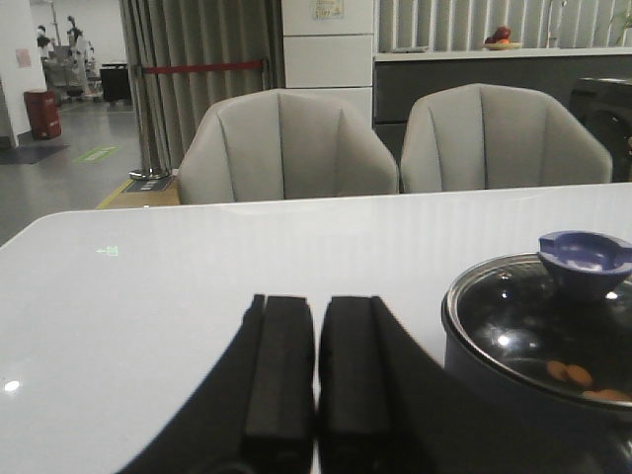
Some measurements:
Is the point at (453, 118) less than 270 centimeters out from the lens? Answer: Yes.
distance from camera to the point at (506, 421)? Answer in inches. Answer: 2.9
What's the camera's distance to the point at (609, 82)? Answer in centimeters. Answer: 208.5
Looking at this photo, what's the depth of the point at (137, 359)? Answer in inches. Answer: 17.4
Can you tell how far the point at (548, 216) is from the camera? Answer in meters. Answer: 0.780
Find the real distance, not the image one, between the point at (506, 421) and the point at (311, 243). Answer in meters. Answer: 0.624
